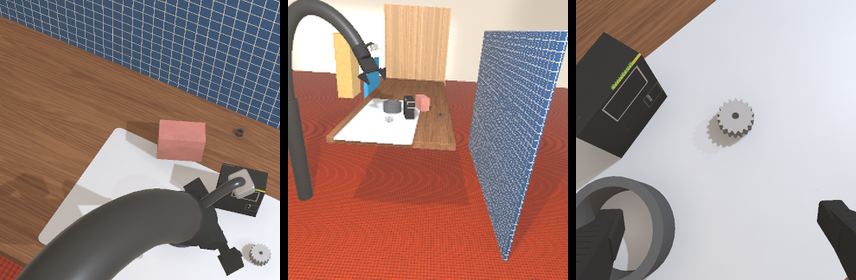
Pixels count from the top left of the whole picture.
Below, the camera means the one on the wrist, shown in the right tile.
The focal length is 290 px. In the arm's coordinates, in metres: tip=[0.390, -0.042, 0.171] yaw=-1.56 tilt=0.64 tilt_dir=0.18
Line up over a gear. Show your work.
Gear: at (735, 112)
Spot straight below the gripper: (730, 214)
Gap right in the picture ≈ 0.012 m
Gap up in the picture ≈ 0.099 m
Picture right, in the arm's axes = (cos(yaw), sin(yaw)) = (cos(-1.56), sin(-1.56)) = (0.011, -1.000)
Picture up, in the arm's axes = (-sin(yaw), cos(yaw)) = (1.000, 0.011)
Move = gap right · picture right + gap up · picture up = 0.012 · (0.011, -1.000) + 0.099 · (1.000, 0.011) = (0.099, -0.011) m
New position = tip + move = (0.390, -0.042) + (0.099, -0.011) = (0.489, -0.053) m
Distance to move = √(0.099² + (-0.011)²) = 0.100 m
Lined up before moving (within 0.02 m)? 0.100 ≥ 0.02, so no
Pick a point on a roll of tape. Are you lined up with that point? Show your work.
Roll of tape: at (600, 195)
Spot straight below the gripper: (730, 214)
Gap right in the picture ≈ -0.123 m
Gap up in the picture ≈ 0.023 m
Picture right, in the arm's axes = (cos(yaw), sin(yaw)) = (cos(-1.56), sin(-1.56)) = (0.011, -1.000)
Picture up, in the arm's axes = (-sin(yaw), cos(yaw)) = (1.000, 0.011)
Move = gap right · picture right + gap up · picture up = -0.123 · (0.011, -1.000) + 0.023 · (1.000, 0.011) = (0.022, 0.123) m
New position = tip + move = (0.390, -0.042) + (0.022, 0.123) = (0.412, 0.081) m
Distance to move = √(0.022² + 0.123²) = 0.125 m
Lined up (within 0.02 m)? 0.125 ≥ 0.02, so no
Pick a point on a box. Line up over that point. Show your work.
Box: at (607, 96)
Spot straight below the gripper: (730, 214)
Gap right in the picture ≈ -0.090 m
Gap up in the picture ≈ 0.095 m
Picture right, in the arm's axes = (cos(yaw), sin(yaw)) = (cos(-1.56), sin(-1.56)) = (0.011, -1.000)
Picture up, in the arm's axes = (-sin(yaw), cos(yaw)) = (1.000, 0.011)
Move = gap right · picture right + gap up · picture up = -0.090 · (0.011, -1.000) + 0.095 · (1.000, 0.011) = (0.094, 0.091) m
New position = tip + move = (0.390, -0.042) + (0.094, 0.091) = (0.484, 0.049) m
Distance to move = √(0.094² + 0.091²) = 0.131 m
Lined up before moving (within 0.02 m)? 0.131 ≥ 0.02, so no
